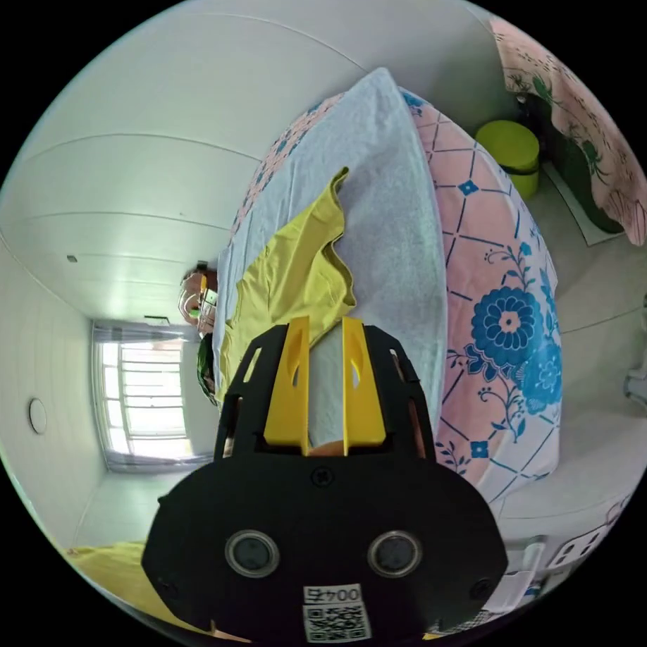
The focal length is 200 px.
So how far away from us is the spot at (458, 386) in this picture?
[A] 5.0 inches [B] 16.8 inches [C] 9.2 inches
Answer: A
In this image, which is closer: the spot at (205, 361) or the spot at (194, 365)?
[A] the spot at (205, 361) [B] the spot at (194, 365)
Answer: A
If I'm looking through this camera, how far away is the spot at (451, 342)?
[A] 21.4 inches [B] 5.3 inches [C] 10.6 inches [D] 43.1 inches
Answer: B
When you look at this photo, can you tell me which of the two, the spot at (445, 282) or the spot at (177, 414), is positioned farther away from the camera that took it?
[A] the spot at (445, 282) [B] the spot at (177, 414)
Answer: B
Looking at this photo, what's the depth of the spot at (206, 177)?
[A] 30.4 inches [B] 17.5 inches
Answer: A
